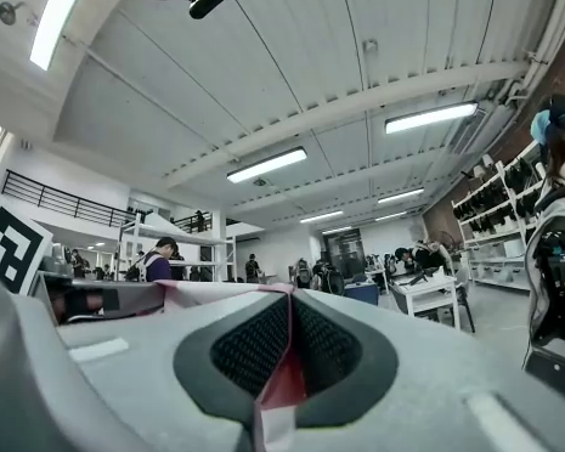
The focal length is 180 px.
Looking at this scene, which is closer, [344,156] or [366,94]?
[366,94]

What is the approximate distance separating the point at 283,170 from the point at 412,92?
234.9 cm

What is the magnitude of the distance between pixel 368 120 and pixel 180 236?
3331mm

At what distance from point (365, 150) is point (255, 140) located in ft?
6.091

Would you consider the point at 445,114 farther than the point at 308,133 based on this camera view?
No

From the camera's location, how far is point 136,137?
75.86 inches

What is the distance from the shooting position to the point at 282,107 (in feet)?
5.836

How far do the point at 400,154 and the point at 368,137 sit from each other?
1053 millimetres

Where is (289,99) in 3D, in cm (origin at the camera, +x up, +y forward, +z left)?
(135.6, 166.7, -6.5)

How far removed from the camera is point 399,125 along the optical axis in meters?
1.620

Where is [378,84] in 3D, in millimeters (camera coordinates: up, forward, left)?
(1512, 1459, -1042)

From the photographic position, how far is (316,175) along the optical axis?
11.474 ft

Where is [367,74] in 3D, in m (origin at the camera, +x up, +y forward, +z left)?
(1.515, 1.349, -0.861)

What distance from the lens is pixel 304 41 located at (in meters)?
1.046

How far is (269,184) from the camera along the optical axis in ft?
10.000

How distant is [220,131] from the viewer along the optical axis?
2.080 metres

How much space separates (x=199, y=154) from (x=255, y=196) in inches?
72.87

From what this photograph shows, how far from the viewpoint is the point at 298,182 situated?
12.370 feet

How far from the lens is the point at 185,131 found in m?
1.990

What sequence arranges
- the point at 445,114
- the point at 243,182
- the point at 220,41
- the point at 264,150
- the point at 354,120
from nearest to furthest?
the point at 220,41 → the point at 445,114 → the point at 354,120 → the point at 264,150 → the point at 243,182

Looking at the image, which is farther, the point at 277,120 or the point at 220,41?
the point at 277,120

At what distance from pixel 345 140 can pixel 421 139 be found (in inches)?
56.36

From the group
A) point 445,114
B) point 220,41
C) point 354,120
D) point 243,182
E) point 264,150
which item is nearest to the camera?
point 220,41
